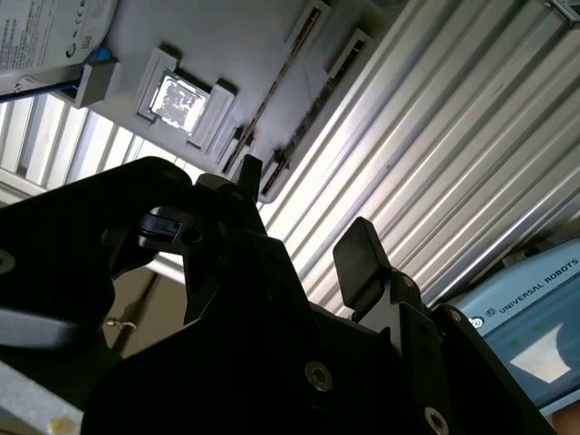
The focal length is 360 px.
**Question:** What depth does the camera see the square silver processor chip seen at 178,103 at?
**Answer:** 26.9 cm

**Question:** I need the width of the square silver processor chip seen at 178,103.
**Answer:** 3.5 cm

